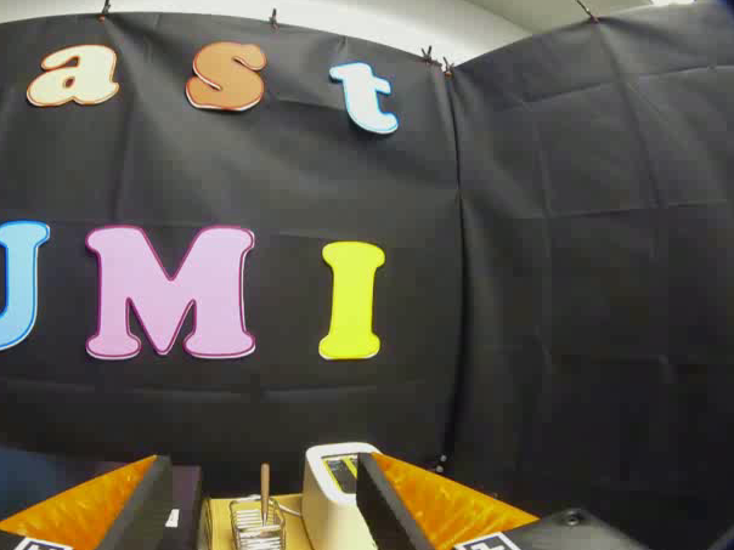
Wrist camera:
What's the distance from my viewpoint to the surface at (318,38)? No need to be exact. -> roughly 104 cm
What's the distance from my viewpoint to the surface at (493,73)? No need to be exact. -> roughly 102 cm
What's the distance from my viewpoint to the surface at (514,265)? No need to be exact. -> roughly 98 cm
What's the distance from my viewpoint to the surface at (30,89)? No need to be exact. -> roughly 62 cm
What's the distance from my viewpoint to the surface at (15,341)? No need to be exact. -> roughly 58 cm
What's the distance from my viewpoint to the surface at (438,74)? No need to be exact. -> roughly 120 cm
